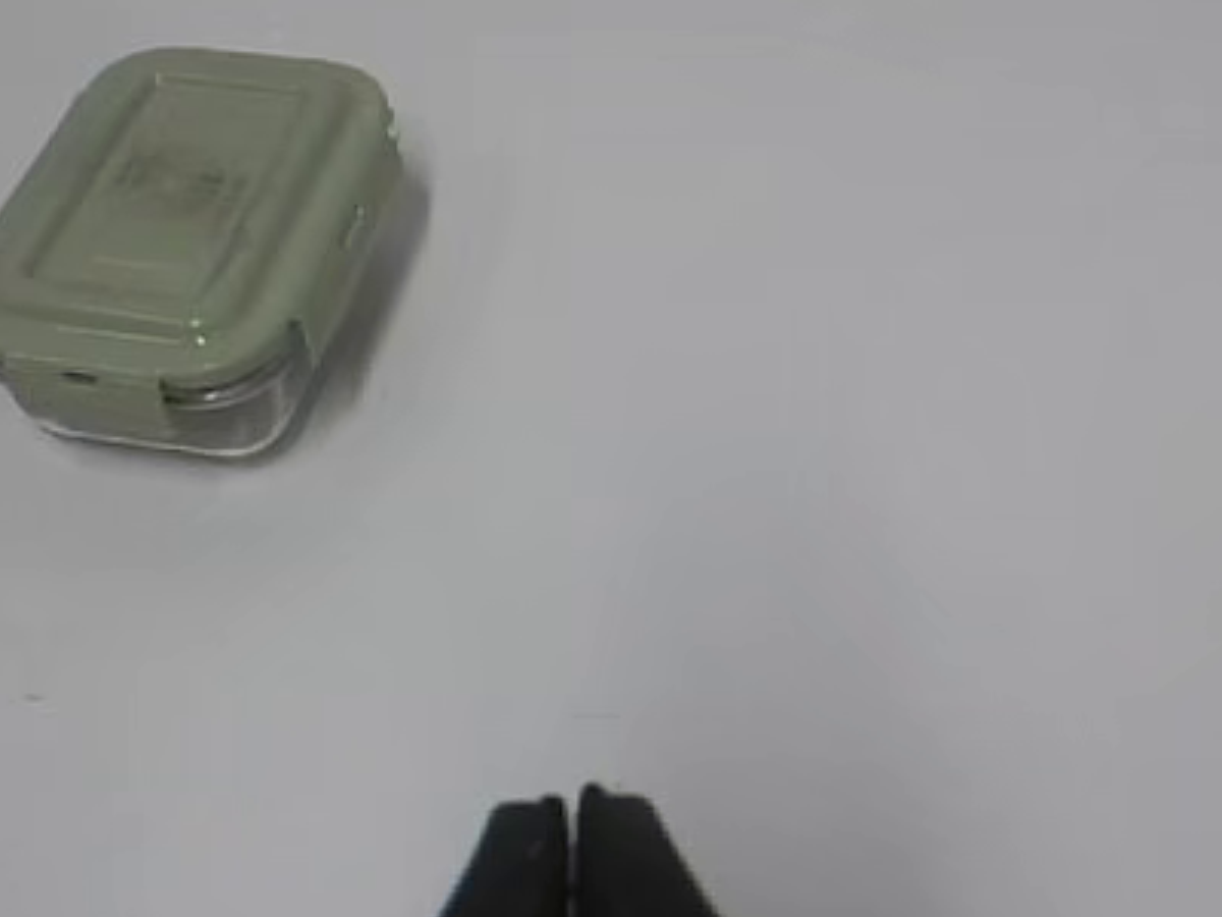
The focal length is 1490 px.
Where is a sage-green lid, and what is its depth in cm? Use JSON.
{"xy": [187, 230], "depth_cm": 43.0}
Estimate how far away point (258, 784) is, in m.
0.390
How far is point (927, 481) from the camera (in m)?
0.436
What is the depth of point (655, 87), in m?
0.549
